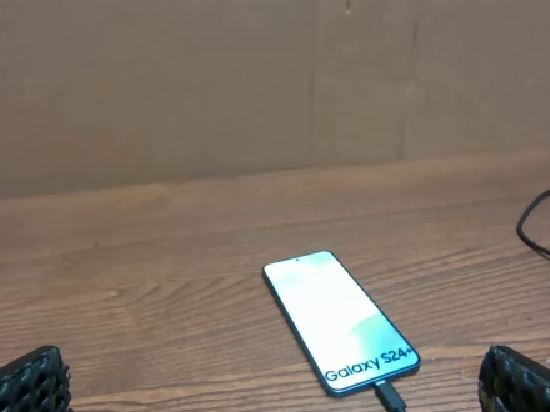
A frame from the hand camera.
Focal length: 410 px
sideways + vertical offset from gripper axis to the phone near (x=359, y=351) Right 73 mm / down 145 mm.
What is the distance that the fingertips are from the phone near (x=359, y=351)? Approx. 228 mm.
